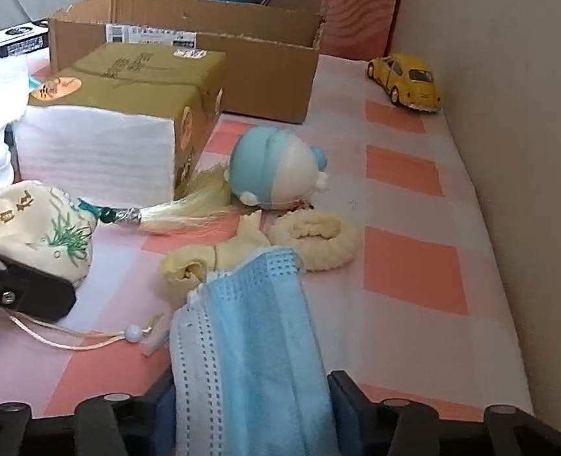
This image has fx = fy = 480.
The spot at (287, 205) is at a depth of 26cm.
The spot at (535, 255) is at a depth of 23cm.
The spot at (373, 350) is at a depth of 20cm.
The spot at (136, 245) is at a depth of 23cm.
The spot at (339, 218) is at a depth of 25cm.
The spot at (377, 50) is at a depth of 92cm.
